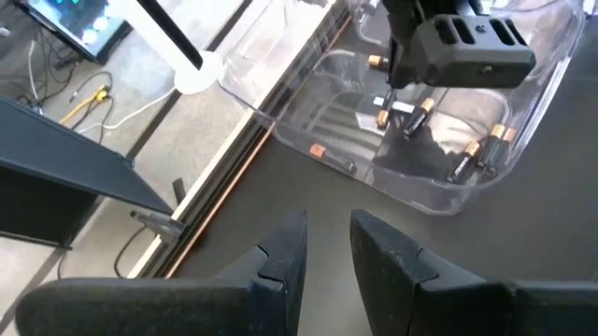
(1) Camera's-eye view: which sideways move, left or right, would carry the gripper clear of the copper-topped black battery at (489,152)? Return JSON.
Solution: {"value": "left"}
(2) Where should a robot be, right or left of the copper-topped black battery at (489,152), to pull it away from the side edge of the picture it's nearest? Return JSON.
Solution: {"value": "left"}
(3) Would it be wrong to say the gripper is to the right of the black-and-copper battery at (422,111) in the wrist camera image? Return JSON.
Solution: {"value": "yes"}
